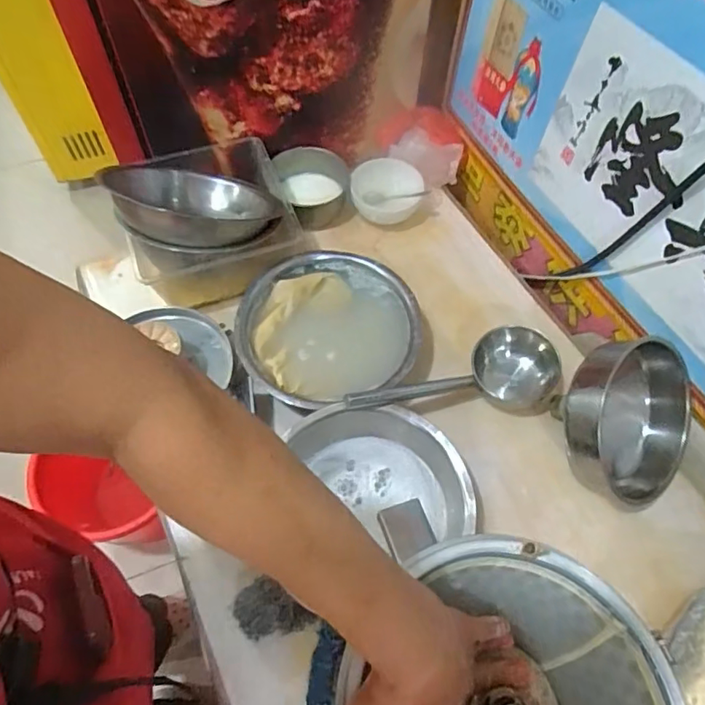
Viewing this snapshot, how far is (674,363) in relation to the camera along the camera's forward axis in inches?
31.67

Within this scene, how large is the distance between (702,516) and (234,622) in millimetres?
777

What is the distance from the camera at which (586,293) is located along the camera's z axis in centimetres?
101.0

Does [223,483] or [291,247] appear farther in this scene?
[291,247]

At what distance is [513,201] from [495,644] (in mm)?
928

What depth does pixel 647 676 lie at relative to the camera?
0.375m

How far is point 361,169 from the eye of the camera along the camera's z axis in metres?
1.191

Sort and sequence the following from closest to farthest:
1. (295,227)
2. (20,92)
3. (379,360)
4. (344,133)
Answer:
(379,360)
(295,227)
(344,133)
(20,92)

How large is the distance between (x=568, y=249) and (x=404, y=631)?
89.9 cm

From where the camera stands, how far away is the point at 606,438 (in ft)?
2.905

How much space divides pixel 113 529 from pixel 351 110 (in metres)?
0.986

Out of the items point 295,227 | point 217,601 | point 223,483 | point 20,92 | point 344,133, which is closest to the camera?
point 223,483

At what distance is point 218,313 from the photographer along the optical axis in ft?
3.381

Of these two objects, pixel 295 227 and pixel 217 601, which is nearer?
pixel 217 601

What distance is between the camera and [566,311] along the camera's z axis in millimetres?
1084

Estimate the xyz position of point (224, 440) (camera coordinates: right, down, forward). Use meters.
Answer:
(-0.064, 0.044, 0.261)

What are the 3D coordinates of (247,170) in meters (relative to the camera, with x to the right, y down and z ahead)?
(-0.215, -0.374, 1.082)

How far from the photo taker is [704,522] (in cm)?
87.6

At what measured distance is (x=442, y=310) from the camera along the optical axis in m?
1.076

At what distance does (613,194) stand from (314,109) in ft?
1.976

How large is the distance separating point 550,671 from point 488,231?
987mm

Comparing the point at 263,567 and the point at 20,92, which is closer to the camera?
the point at 263,567

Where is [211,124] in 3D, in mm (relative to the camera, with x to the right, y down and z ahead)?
(-271, -439, 1011)
